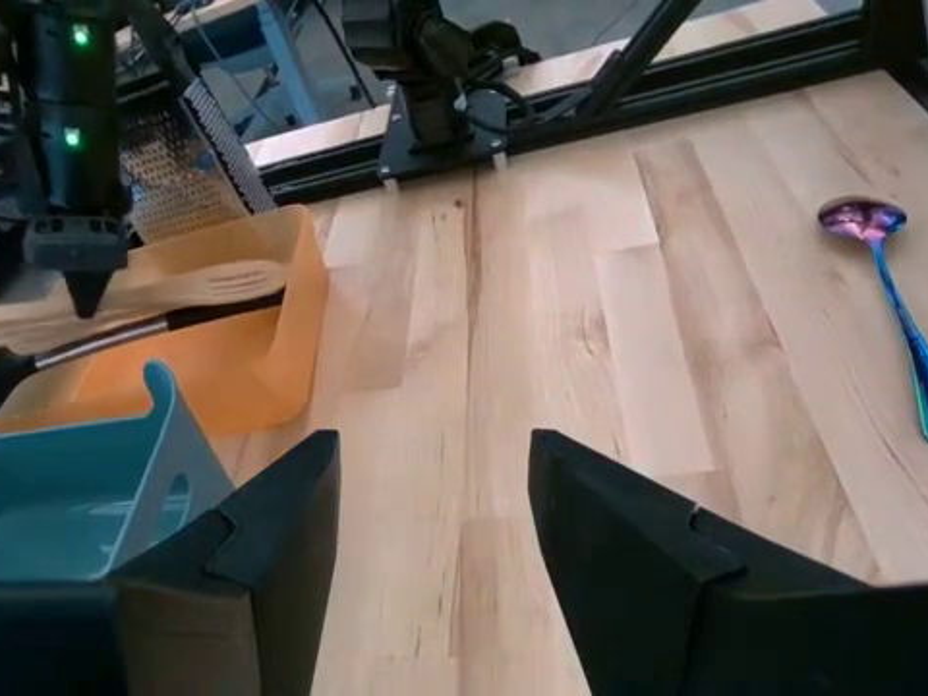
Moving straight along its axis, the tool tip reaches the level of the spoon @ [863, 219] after 29.9 cm.
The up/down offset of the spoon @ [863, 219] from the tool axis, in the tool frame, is 0.2 cm up.
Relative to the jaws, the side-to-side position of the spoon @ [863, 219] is 29.2 cm to the right.
